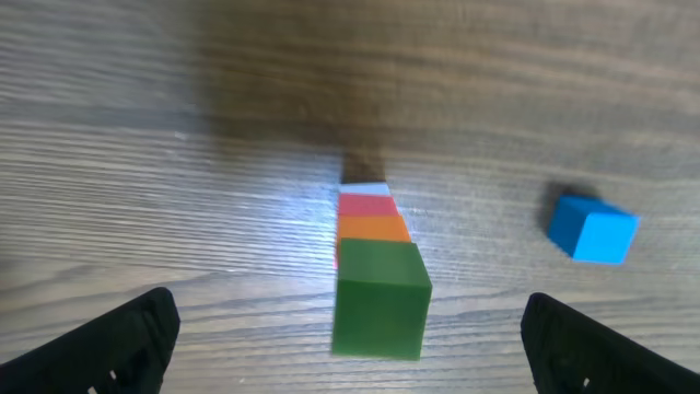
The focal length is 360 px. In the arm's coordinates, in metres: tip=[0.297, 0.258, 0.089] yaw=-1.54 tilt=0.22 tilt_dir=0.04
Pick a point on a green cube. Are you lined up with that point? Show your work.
Green cube: at (381, 298)
Going straight down, the gripper lands at: (349, 310)
Error right in the image ~ 0.009 m
Error up in the image ~ 0.005 m
Image right, in the arm's axes = (cos(yaw), sin(yaw)) = (cos(-1.54), sin(-1.54)) = (0.031, -1.000)
Image up, in the arm's axes = (-sin(yaw), cos(yaw)) = (1.000, 0.031)
Move = error right * image right + error up * image up = 0.009 * (0.031, -1.000) + 0.005 * (1.000, 0.031) = (0.005, -0.009) m
Goal = tip + move = (0.297, 0.258) + (0.005, -0.009) = (0.302, 0.249) m
Distance to move = sqrt(0.005**2 + (-0.009)**2) = 0.010 m
Lined up (within 0.02 m)? 0.010 < 0.02, so yes
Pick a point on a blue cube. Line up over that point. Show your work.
Blue cube: at (592, 229)
Going straight down, the gripper lands at: (349, 310)
Error right in the image ~ 0.119 m
Error up in the image ~ -0.002 m
Image right, in the arm's axes = (cos(yaw), sin(yaw)) = (cos(-1.54), sin(-1.54)) = (0.031, -1.000)
Image up, in the arm's axes = (-sin(yaw), cos(yaw)) = (1.000, 0.031)
Move = error right * image right + error up * image up = 0.119 * (0.031, -1.000) + (-0.002) * (1.000, 0.031) = (0.002, -0.119) m
Goal = tip + move = (0.297, 0.258) + (0.002, -0.119) = (0.299, 0.139) m
Distance to move = sqrt(0.002**2 + (-0.119)**2) = 0.119 m
Lined up before the move (within 0.02 m)? 0.119 >= 0.02, so no
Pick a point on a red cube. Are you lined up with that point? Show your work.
Red cube: at (364, 205)
Going straight down, the gripper lands at: (349, 310)
Error right in the image ~ 0.005 m
Error up in the image ~ 0.013 m
Image right, in the arm's axes = (cos(yaw), sin(yaw)) = (cos(-1.54), sin(-1.54)) = (0.031, -1.000)
Image up, in the arm's axes = (-sin(yaw), cos(yaw)) = (1.000, 0.031)
Move = error right * image right + error up * image up = 0.005 * (0.031, -1.000) + 0.013 * (1.000, 0.031) = (0.013, -0.005) m
Goal = tip + move = (0.297, 0.258) + (0.013, -0.005) = (0.310, 0.253) m
Distance to move = sqrt(0.013**2 + (-0.005)**2) = 0.014 m
Lined up (within 0.02 m)? 0.014 < 0.02, so yes
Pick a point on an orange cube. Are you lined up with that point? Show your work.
Orange cube: at (372, 229)
Going straight down, the gripper lands at: (349, 310)
Error right in the image ~ 0.007 m
Error up in the image ~ 0.012 m
Image right, in the arm's axes = (cos(yaw), sin(yaw)) = (cos(-1.54), sin(-1.54)) = (0.031, -1.000)
Image up, in the arm's axes = (-sin(yaw), cos(yaw)) = (1.000, 0.031)
Move = error right * image right + error up * image up = 0.007 * (0.031, -1.000) + 0.012 * (1.000, 0.031) = (0.012, -0.007) m
Goal = tip + move = (0.297, 0.258) + (0.012, -0.007) = (0.309, 0.251) m
Distance to move = sqrt(0.012**2 + (-0.007)**2) = 0.014 m
Lined up (within 0.02 m)? 0.014 < 0.02, so yes
